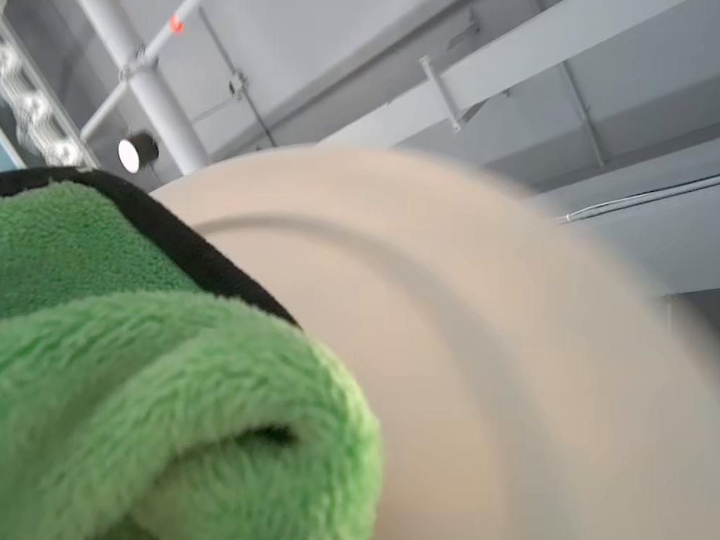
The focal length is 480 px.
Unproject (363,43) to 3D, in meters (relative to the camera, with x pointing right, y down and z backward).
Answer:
(0.000, -0.988, -2.230)

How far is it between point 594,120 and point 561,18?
67.4cm

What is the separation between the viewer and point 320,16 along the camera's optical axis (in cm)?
223.6

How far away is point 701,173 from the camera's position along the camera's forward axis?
5.632ft

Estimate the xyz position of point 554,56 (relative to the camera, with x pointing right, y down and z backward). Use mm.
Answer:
(574, -617, -1603)

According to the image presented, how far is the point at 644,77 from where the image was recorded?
1977 mm

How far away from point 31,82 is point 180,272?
2.610ft

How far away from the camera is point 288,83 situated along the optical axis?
2480 mm

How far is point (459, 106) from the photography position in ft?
5.895

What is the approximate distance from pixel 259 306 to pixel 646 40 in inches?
87.56

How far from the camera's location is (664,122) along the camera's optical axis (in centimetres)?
203.1

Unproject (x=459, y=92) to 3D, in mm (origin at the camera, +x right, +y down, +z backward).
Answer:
(329, -587, -1772)

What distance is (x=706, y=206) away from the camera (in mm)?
1704

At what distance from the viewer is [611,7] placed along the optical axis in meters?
1.486

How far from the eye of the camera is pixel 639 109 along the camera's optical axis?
2040 millimetres
